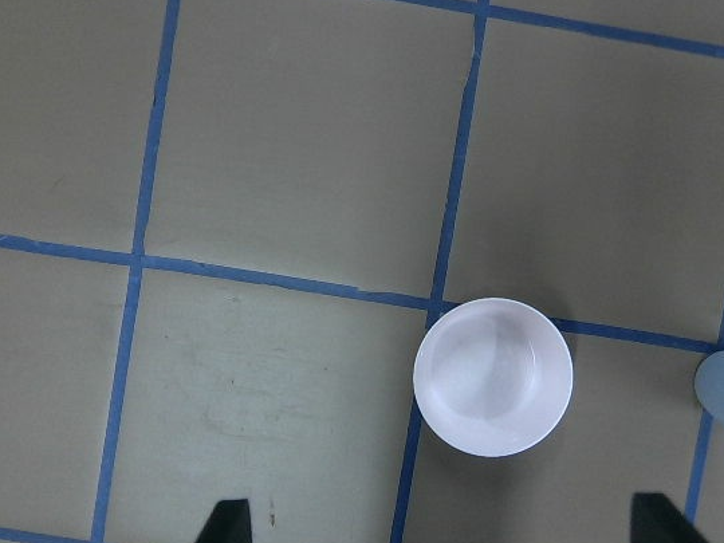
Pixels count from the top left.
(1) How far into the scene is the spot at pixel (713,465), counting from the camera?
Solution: 0.501 m
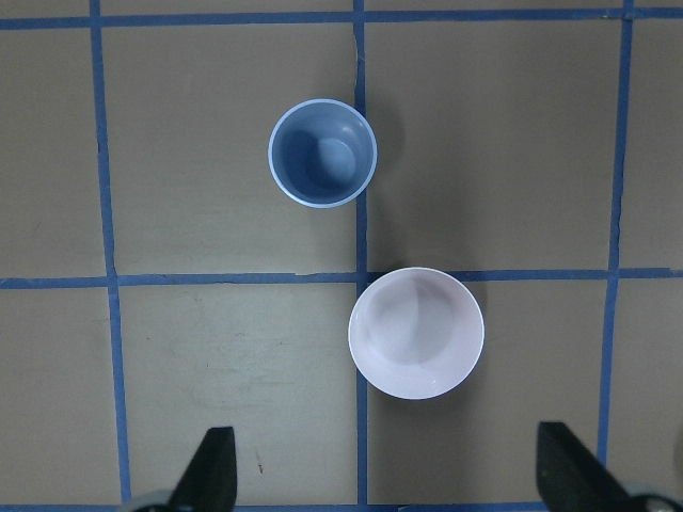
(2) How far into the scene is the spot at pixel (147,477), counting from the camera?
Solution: 0.499 m
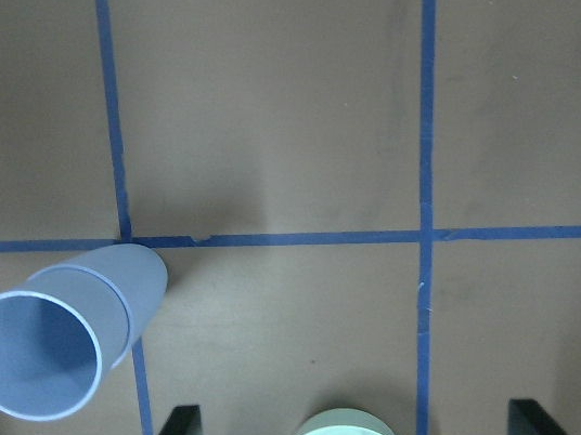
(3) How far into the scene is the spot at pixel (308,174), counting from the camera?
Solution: 0.394 m
